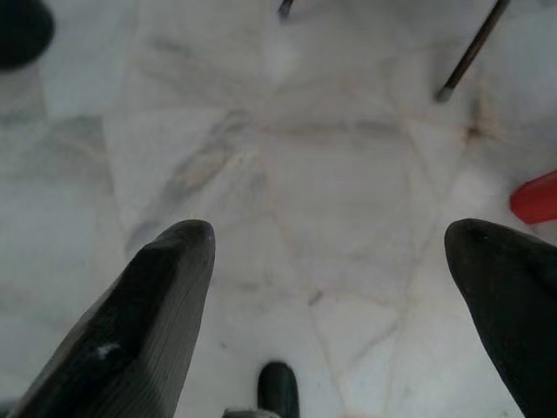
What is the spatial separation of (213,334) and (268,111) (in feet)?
1.57

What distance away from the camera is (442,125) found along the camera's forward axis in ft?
2.55

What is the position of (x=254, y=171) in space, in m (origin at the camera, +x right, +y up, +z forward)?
(-0.049, 0.074, 0.732)

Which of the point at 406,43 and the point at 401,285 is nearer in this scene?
the point at 401,285

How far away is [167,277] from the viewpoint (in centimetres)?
6.5

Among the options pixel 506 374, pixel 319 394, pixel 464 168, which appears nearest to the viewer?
pixel 506 374

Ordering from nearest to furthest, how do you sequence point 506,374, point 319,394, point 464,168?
point 506,374
point 319,394
point 464,168

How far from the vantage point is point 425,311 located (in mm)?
654

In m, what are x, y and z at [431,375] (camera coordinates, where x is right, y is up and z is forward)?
(0.272, -0.300, 0.626)

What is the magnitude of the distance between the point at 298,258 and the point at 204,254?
1.967ft

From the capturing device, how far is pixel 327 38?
0.85 metres

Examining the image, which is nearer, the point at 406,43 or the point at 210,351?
the point at 210,351

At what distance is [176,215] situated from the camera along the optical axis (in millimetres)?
714

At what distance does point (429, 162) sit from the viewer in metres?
0.74

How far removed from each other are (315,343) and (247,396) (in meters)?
0.15

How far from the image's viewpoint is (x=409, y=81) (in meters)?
0.81

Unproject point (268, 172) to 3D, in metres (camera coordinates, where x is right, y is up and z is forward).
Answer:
(-0.020, 0.070, 0.730)

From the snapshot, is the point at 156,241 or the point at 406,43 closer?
the point at 156,241

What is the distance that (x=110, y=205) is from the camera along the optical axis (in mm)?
741

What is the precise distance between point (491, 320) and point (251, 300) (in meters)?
0.61

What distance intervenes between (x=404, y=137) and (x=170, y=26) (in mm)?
617

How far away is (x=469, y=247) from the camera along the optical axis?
0.09 m

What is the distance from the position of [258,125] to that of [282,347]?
0.45 m
